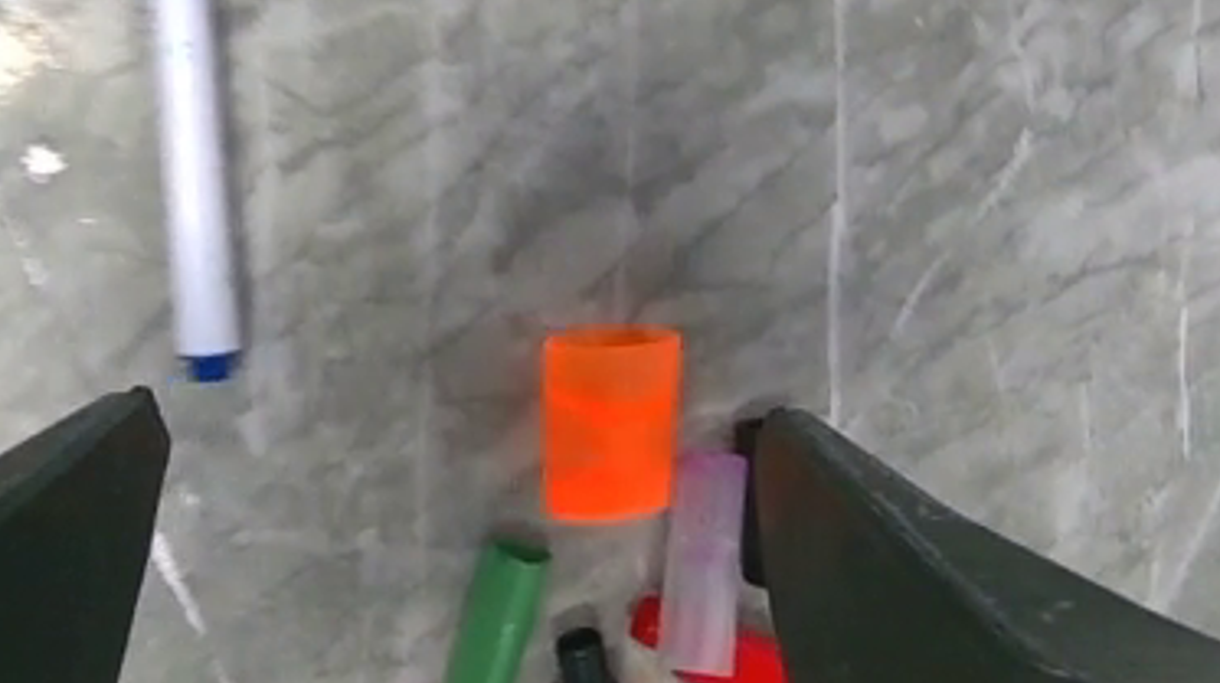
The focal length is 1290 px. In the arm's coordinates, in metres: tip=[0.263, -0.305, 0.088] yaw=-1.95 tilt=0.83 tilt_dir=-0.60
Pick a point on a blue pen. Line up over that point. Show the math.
Blue pen: pixel (171, 27)
Spot straight below the gripper: (378, 347)
Error right in the image ≈ -0.034 m
Error up in the image ≈ 0.052 m
Image right, in the arm's axes = (cos(yaw), sin(yaw)) = (cos(-1.95), sin(-1.95)) = (-0.370, -0.929)
Image up, in the arm's axes = (-sin(yaw), cos(yaw)) = (0.929, -0.370)
Move = error right · image right + error up · image up = -0.034 · (-0.370, -0.929) + 0.052 · (0.929, -0.370) = (0.061, 0.012) m
Goal = tip + move = (0.263, -0.305) + (0.061, 0.012) = (0.324, -0.293) m
Length of the move = √(0.061² + 0.012²) = 0.062 m
Lined up before the move (within 0.02 m)? 0.062 ≥ 0.02, so no
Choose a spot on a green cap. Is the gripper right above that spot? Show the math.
Green cap: pixel (498, 625)
Spot straight below the gripper: (378, 347)
Error right in the image ≈ 0.019 m
Error up in the image ≈ -0.048 m
Image right, in the arm's axes = (cos(yaw), sin(yaw)) = (cos(-1.95), sin(-1.95)) = (-0.370, -0.929)
Image up, in the arm's axes = (-sin(yaw), cos(yaw)) = (0.929, -0.370)
Move = error right · image right + error up · image up = 0.019 · (-0.370, -0.929) + (-0.048) · (0.929, -0.370) = (-0.052, 0.000) m
Goal = tip + move = (0.263, -0.305) + (-0.052, 0.000) = (0.211, -0.305) m
Length of the move = √((-0.052)² + 0.000²) = 0.052 m
Lined up (within 0.02 m)? 0.052 ≥ 0.02, so no
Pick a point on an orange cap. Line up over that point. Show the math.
Orange cap: pixel (613, 423)
Spot straight below the gripper: (378, 347)
Error right in the image ≈ 0.037 m
Error up in the image ≈ -0.012 m
Image right, in the arm's axes = (cos(yaw), sin(yaw)) = (cos(-1.95), sin(-1.95)) = (-0.370, -0.929)
Image up, in the arm's axes = (-sin(yaw), cos(yaw)) = (0.929, -0.370)
Move = error right · image right + error up · image up = 0.037 · (-0.370, -0.929) + (-0.012) · (0.929, -0.370) = (-0.025, -0.030) m
Goal = tip + move = (0.263, -0.305) + (-0.025, -0.030) = (0.238, -0.335) m
Length of the move = √((-0.025)² + (-0.030)²) = 0.039 m
Lined up before the move (within 0.02 m)? 0.039 ≥ 0.02, so no
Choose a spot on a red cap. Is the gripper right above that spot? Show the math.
Red cap: pixel (740, 681)
Spot straight below the gripper: (378, 347)
Error right in the image ≈ 0.064 m
Error up in the image ≈ -0.062 m
Image right, in the arm's axes = (cos(yaw), sin(yaw)) = (cos(-1.95), sin(-1.95)) = (-0.370, -0.929)
Image up, in the arm's axes = (-sin(yaw), cos(yaw)) = (0.929, -0.370)
Move = error right · image right + error up · image up = 0.064 · (-0.370, -0.929) + (-0.062) · (0.929, -0.370) = (-0.081, -0.037) m
Goal = tip + move = (0.263, -0.305) + (-0.081, -0.037) = (0.182, -0.342) m
Length of the move = √((-0.081)² + (-0.037)²) = 0.089 m
Lined up (within 0.02 m)? 0.089 ≥ 0.02, so no
